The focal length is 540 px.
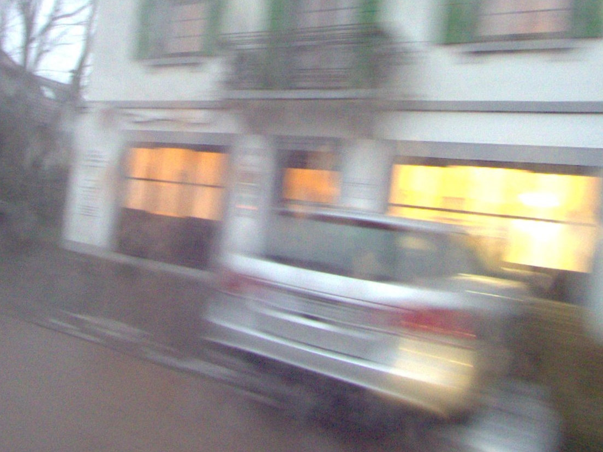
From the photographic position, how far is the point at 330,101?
8.25 metres

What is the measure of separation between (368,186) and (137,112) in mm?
5105

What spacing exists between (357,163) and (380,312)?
5519 mm

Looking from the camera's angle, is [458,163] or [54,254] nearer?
[458,163]

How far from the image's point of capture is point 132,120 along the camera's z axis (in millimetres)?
10798

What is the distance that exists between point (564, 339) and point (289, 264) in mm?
1903

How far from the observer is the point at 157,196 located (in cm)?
1060

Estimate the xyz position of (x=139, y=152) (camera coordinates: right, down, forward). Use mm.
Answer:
(-3475, -1522, 11248)

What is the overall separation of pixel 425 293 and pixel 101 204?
9223 mm

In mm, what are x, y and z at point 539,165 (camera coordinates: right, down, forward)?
(3178, -791, 7655)

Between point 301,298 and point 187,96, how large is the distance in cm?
743

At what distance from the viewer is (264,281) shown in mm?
3956

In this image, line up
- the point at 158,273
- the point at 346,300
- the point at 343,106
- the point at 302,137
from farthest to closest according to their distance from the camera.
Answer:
the point at 158,273
the point at 302,137
the point at 343,106
the point at 346,300

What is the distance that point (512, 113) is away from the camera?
7.82m

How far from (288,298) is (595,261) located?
5.27 meters

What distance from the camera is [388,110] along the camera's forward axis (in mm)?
8488

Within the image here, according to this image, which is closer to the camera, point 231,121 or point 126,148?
point 231,121

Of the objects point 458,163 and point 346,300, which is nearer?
point 346,300

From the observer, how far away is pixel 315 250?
376 centimetres

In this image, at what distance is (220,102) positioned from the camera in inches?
370

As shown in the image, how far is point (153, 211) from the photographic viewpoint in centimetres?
1055

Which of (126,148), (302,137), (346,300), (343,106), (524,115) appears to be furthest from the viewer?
(126,148)

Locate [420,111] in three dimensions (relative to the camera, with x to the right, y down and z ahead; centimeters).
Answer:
(176, -166, 832)
